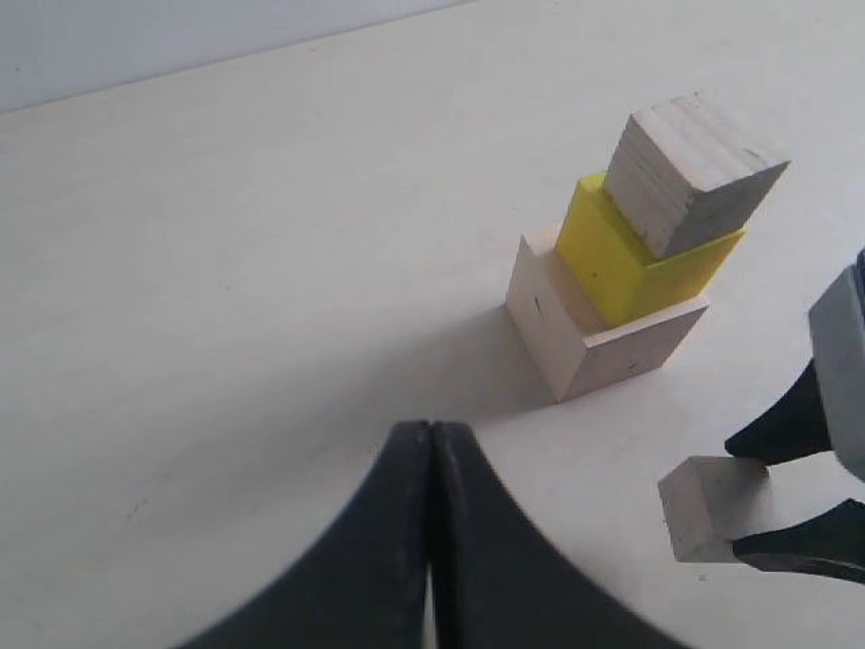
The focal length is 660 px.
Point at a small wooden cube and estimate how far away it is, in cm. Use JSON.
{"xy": [581, 354], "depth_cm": 36.6}
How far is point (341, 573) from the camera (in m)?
0.071
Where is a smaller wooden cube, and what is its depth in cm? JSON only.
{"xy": [717, 499], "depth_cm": 29.4}
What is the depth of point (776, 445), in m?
0.296
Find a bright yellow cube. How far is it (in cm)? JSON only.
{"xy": [626, 280], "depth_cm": 32.8}
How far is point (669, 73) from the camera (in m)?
0.595
